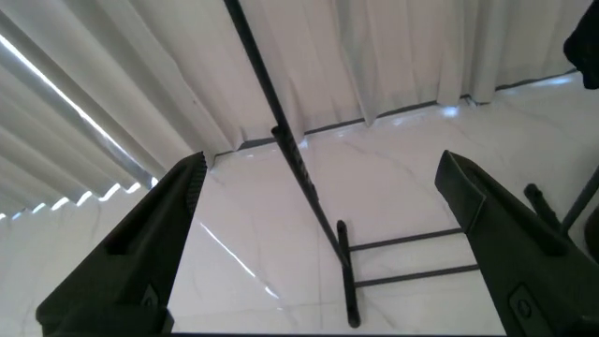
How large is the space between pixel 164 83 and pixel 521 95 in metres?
1.68

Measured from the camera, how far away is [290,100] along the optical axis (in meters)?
1.51

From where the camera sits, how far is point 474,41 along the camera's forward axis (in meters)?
1.26

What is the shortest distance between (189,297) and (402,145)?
116.3 centimetres

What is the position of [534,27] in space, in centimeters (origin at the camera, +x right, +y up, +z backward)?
(98.3, 59.0, -123.9)

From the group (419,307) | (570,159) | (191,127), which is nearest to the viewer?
(419,307)

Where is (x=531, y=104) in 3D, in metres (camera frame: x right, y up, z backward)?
(1.058, 0.298, -1.357)

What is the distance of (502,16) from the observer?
113.1cm

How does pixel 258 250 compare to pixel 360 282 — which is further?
pixel 258 250

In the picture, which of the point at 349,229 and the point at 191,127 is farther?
the point at 191,127

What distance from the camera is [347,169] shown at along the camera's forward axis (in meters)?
1.45

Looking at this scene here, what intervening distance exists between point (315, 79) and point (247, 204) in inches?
27.19

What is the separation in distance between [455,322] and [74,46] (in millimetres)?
1707

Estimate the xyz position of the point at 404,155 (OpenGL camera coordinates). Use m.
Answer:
(0.495, 0.065, -1.395)

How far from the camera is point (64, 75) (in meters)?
1.29

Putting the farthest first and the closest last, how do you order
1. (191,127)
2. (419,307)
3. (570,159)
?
(191,127) > (570,159) > (419,307)

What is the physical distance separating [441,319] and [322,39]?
3.722 ft

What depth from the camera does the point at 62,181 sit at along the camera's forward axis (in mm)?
1830

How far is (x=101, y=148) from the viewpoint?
5.272 ft

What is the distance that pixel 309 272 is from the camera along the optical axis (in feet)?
3.84

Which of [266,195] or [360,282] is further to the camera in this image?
[266,195]

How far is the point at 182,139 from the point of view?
5.155ft

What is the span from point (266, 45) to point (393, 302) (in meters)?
1.12
